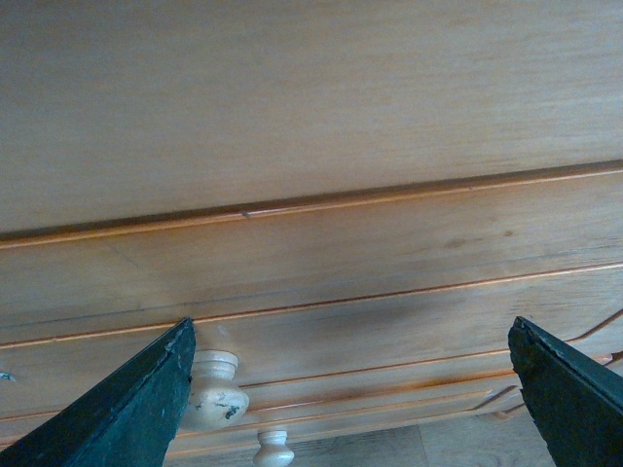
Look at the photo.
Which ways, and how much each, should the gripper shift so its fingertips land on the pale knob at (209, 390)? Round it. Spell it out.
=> Left four centimetres / down two centimetres / back zero centimetres.
